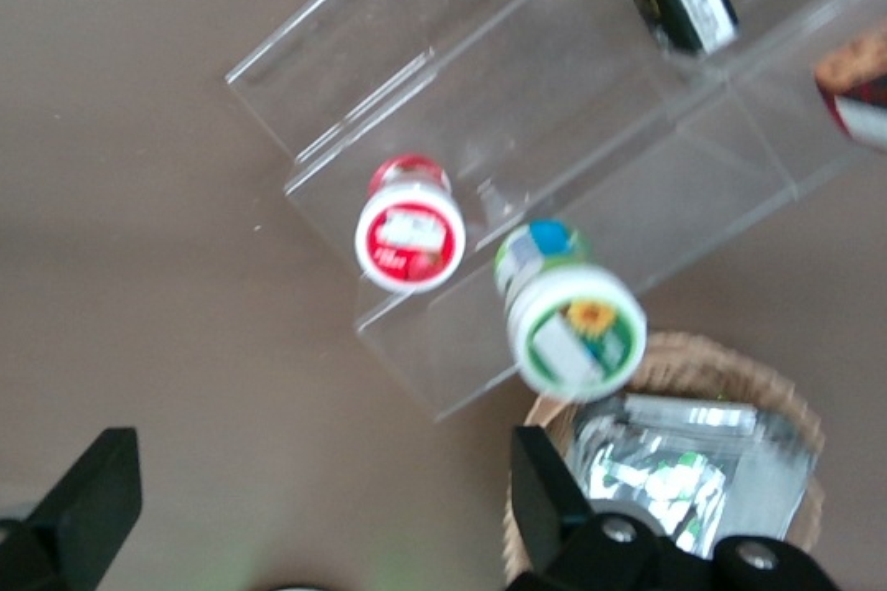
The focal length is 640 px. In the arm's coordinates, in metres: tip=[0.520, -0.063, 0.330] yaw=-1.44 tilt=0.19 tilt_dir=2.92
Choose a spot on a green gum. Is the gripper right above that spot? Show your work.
Green gum: at (575, 320)
Where the gripper would land: (371, 217)
Error right in the image ≈ 0.087 m
Error up in the image ≈ -0.024 m
Image right, in the arm's axes = (cos(yaw), sin(yaw)) = (cos(-1.44), sin(-1.44)) = (0.130, -0.991)
Image up, in the arm's axes = (-sin(yaw), cos(yaw)) = (0.991, 0.130)
Move = error right × image right + error up × image up = 0.087 × (0.130, -0.991) + (-0.024) × (0.991, 0.130) = (-0.012, -0.089) m
New position = tip + move = (0.520, -0.063) + (-0.012, -0.089) = (0.508, -0.152) m
Length of the move = √((-0.012)² + (-0.089)²) = 0.090 m
Lined up (within 0.02 m)? 0.090 ≥ 0.02, so no
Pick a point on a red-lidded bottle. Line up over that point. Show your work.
Red-lidded bottle: at (408, 231)
Where the gripper would land: (371, 217)
Error right in the image ≈ 0.018 m
Error up in the image ≈ -0.007 m
Image right, in the arm's axes = (cos(yaw), sin(yaw)) = (cos(-1.44), sin(-1.44)) = (0.130, -0.991)
Image up, in the arm's axes = (-sin(yaw), cos(yaw)) = (0.991, 0.130)
Move = error right × image right + error up × image up = 0.018 × (0.130, -0.991) + (-0.007) × (0.991, 0.130) = (-0.005, -0.019) m
New position = tip + move = (0.520, -0.063) + (-0.005, -0.019) = (0.515, -0.082) m
Length of the move = √((-0.005)² + (-0.019)²) = 0.01965 m
Lined up already (within 0.02 m)? 0.01965 < 0.02, so yes
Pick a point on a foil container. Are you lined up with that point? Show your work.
Foil container: at (690, 468)
Where the gripper would land: (371, 217)
Error right in the image ≈ 0.230 m
Error up in the image ≈ -0.237 m
Image right, in the arm's axes = (cos(yaw), sin(yaw)) = (cos(-1.44), sin(-1.44)) = (0.130, -0.991)
Image up, in the arm's axes = (-sin(yaw), cos(yaw)) = (0.991, 0.130)
Move = error right × image right + error up × image up = 0.230 × (0.130, -0.991) + (-0.237) × (0.991, 0.130) = (-0.205, -0.259) m
New position = tip + move = (0.520, -0.063) + (-0.205, -0.259) = (0.315, -0.322) m
Length of the move = √((-0.205)² + (-0.259)²) = 0.330 m
Lined up (within 0.02 m)? 0.330 ≥ 0.02, so no
